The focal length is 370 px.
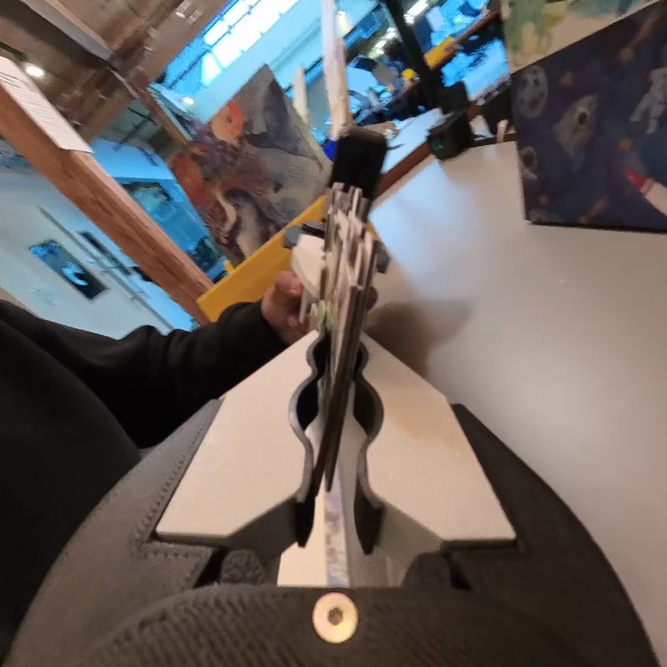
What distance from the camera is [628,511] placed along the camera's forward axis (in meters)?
0.126

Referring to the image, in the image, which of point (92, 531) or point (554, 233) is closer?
point (92, 531)

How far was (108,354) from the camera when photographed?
0.448 meters

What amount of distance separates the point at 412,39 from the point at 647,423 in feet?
5.605

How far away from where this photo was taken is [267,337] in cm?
41.5

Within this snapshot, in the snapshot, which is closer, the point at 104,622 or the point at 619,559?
the point at 104,622

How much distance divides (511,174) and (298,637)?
496 mm

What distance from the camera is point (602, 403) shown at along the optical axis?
163mm

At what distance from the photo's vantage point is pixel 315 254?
25.8 cm

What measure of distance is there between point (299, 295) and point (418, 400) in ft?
0.705

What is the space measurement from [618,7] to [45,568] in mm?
494

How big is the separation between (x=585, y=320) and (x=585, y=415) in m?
0.067

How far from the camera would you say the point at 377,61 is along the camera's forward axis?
13.861 feet

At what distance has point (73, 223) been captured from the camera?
5.173m

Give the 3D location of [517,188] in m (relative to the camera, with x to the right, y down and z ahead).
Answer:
(0.192, -0.148, 0.396)

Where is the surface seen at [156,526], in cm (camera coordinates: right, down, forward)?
(-3.1, 3.5, 6.3)

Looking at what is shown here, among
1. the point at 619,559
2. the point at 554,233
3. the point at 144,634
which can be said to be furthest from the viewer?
the point at 554,233

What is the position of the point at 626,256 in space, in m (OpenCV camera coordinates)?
(0.177, -0.044, 0.224)

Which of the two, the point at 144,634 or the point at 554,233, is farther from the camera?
the point at 554,233

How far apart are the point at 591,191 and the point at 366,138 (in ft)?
0.561

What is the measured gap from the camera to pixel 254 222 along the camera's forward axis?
585 millimetres

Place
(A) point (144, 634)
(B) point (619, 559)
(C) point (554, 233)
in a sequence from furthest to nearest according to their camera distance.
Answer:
(C) point (554, 233) → (B) point (619, 559) → (A) point (144, 634)

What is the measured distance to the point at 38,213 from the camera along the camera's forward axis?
4697 mm
